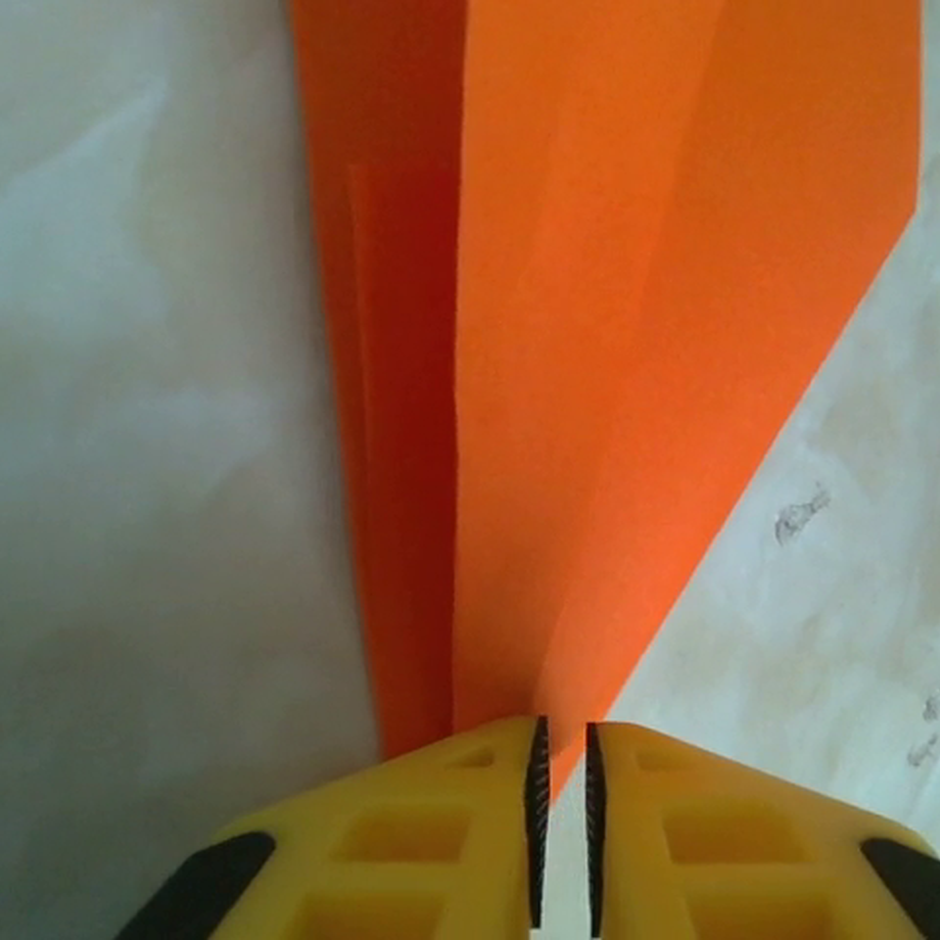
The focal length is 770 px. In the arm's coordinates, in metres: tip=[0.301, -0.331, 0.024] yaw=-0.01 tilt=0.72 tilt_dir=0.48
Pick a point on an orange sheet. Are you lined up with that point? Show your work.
Orange sheet: pixel (682, 181)
Spot straight below the gripper: (545, 742)
Gap right in the picture ~ 0.020 m
Gap up in the picture ~ 0.070 m
Picture right, in the arm's axes = (cos(yaw), sin(yaw)) = (cos(-0.01), sin(-0.01)) = (1.000, -0.010)
Picture up, in the arm's axes = (-sin(yaw), cos(yaw)) = (0.010, 1.000)
Move = gap right * picture right + gap up * picture up = 0.020 * (1.000, -0.010) + 0.070 * (0.010, 1.000) = (0.021, 0.070) m
Goal = tip + move = (0.301, -0.331) + (0.021, 0.070) = (0.322, -0.261) m
Length of the move = sqrt(0.021**2 + 0.070**2) = 0.073 m
Lined up (within 0.02 m)? 0.073 >= 0.02, so no
